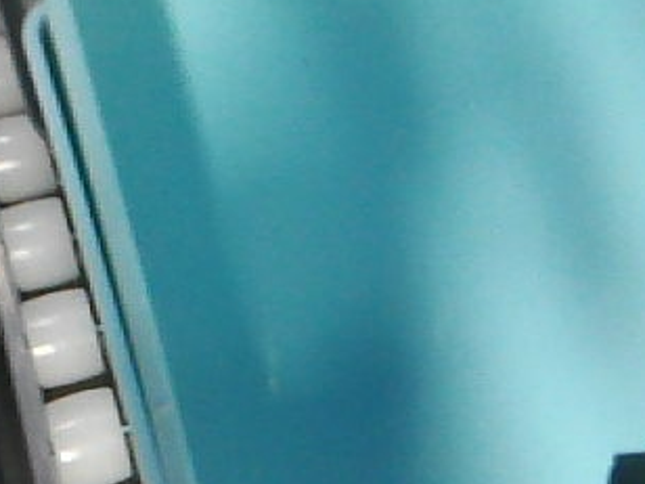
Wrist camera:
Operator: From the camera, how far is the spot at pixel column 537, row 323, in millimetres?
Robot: That's 302 millimetres.
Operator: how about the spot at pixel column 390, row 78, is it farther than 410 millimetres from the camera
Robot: no
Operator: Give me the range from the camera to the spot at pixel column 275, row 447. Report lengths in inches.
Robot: 11.4 inches or so.
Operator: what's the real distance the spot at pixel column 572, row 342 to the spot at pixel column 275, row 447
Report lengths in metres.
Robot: It comes to 0.090 metres.
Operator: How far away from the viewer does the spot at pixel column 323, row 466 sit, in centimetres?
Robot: About 28.7 centimetres from the camera.
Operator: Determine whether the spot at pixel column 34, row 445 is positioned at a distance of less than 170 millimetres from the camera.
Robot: no
